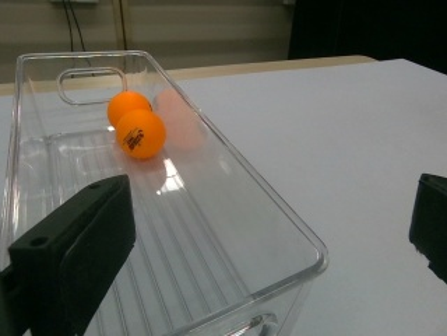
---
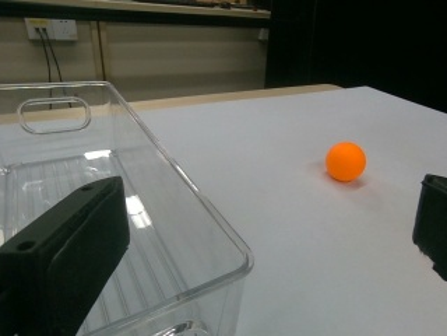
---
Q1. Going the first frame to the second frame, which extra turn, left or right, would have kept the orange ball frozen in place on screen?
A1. right

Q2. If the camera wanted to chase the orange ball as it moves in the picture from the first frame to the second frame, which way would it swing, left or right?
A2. right

